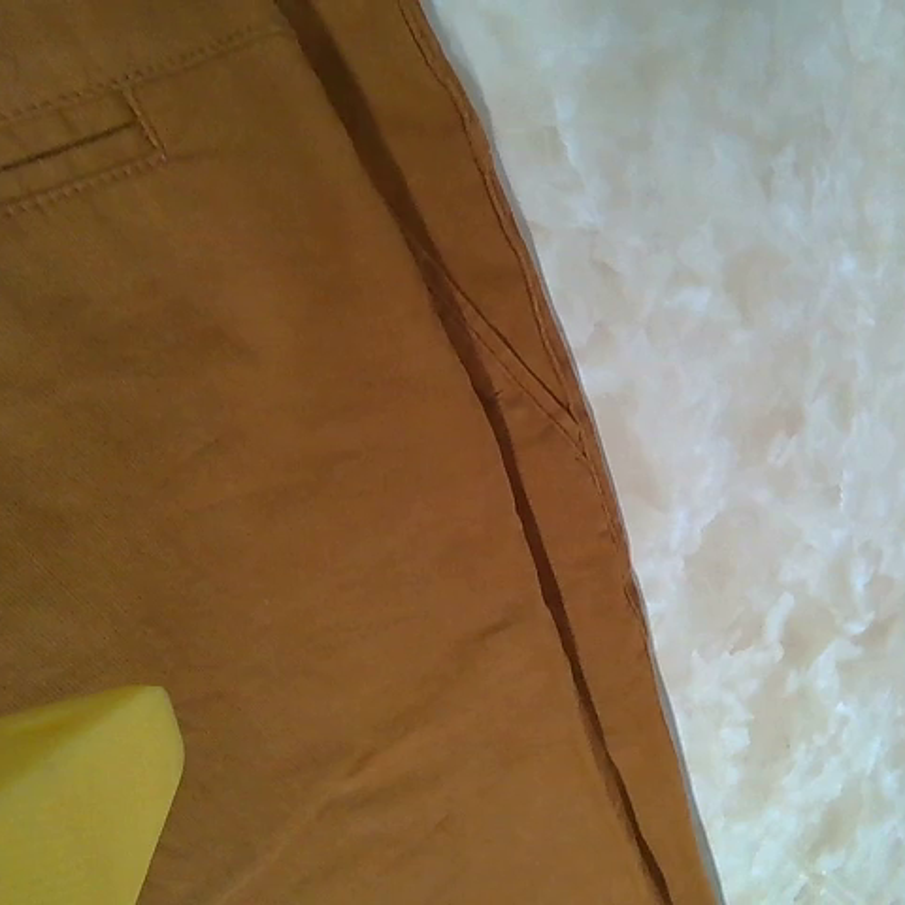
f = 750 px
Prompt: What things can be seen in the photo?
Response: Stitched garment, marbled surface, gripper finger tip

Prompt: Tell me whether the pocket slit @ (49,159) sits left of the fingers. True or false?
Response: true

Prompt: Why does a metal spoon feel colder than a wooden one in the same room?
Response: Metal conducts heat away from your hand faster than wood does.

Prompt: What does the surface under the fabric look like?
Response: It is a pale surface with a white and cream marbled pattern.

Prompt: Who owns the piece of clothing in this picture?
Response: I can't tell who owns the clothing from the photo.

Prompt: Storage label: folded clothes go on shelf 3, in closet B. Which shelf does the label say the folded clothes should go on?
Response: The label says they should go on shelf 3.

